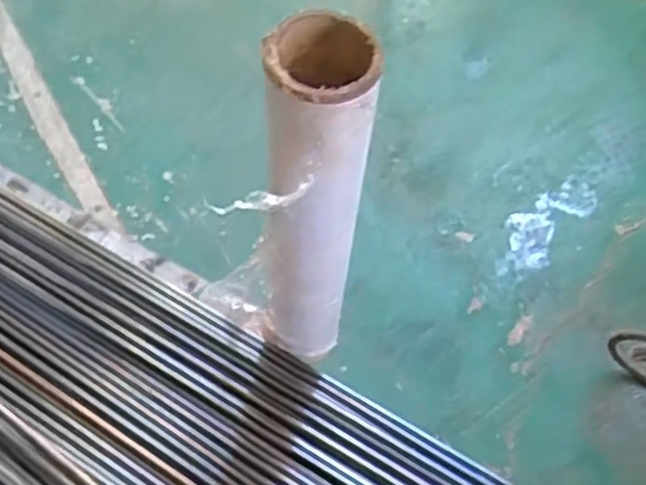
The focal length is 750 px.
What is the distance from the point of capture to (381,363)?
1545 mm

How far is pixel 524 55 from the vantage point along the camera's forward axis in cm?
201.2

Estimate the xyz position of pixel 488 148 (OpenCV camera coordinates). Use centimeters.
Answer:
(41.1, -23.4, 187.1)

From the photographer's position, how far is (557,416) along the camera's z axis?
1.479m

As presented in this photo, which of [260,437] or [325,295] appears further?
[260,437]

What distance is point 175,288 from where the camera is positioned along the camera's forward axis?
1.005m

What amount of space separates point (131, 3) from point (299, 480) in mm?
1600

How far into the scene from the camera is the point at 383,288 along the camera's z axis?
1663 millimetres

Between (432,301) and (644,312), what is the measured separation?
1.514 feet

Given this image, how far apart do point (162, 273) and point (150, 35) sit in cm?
117.8

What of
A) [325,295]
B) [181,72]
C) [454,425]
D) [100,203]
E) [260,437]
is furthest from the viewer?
[181,72]

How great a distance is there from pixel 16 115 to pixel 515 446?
138.5cm

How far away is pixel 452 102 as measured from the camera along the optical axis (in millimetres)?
1931

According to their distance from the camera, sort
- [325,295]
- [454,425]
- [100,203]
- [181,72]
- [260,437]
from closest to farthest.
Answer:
[325,295]
[260,437]
[454,425]
[100,203]
[181,72]

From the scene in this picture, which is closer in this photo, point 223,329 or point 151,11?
point 223,329

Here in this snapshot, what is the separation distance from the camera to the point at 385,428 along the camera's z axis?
92.0 centimetres

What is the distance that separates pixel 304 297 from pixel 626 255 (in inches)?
45.21

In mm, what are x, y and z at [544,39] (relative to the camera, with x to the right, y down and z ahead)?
(600, -550, 2049)

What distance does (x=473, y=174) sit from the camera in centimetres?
183.6

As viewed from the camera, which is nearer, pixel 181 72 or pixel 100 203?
pixel 100 203

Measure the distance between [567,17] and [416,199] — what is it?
0.740 meters

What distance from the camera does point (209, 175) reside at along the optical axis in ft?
5.808

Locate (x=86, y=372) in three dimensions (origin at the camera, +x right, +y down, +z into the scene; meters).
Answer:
(-0.307, 0.168, 0.960)
